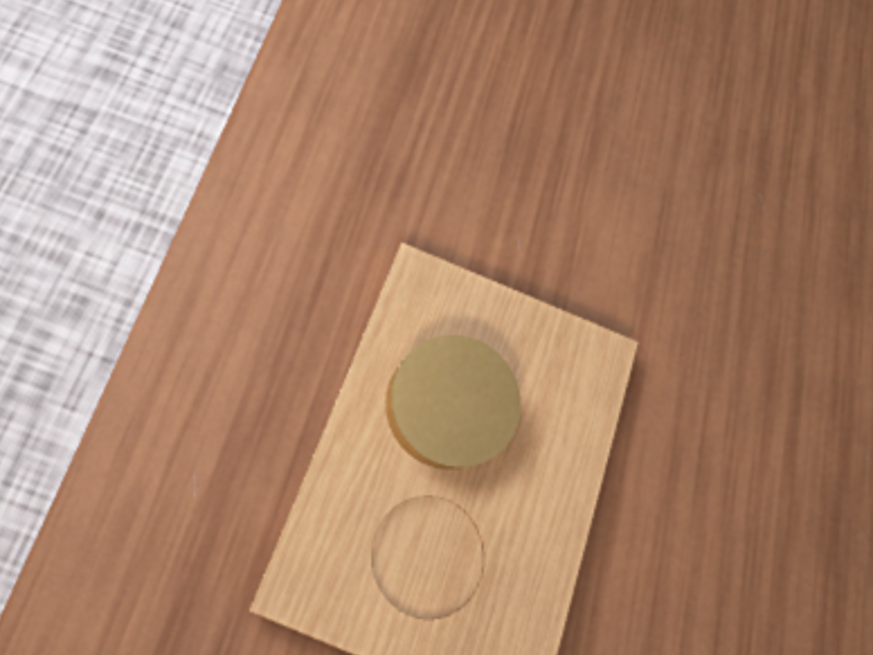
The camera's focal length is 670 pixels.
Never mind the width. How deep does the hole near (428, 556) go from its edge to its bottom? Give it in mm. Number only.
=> 3
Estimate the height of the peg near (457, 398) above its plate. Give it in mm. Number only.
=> 18
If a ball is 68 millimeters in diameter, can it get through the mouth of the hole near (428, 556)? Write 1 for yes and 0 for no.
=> 0
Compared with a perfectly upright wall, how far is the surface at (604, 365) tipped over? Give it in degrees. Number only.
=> 90
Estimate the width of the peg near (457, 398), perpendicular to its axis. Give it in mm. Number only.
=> 52
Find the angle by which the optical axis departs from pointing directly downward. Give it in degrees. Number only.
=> 20
